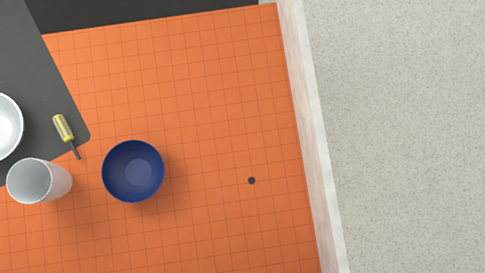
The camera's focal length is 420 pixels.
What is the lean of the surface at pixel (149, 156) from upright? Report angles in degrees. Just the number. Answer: 55
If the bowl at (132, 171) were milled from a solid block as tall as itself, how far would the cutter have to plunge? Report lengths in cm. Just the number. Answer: 5.5
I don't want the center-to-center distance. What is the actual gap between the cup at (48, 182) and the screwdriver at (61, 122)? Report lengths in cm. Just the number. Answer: 3.6
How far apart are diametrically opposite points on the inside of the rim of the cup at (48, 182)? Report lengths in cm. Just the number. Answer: 9.6
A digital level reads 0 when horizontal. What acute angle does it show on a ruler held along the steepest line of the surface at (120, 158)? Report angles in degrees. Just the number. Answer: 40
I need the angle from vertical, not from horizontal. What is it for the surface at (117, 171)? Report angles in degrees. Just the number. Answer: 54
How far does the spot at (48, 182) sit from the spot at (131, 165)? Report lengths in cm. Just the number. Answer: 20.9
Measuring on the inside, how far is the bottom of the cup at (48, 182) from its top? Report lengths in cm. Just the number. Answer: 14.7
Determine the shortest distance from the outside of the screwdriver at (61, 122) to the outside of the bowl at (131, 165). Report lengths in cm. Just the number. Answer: 7.7
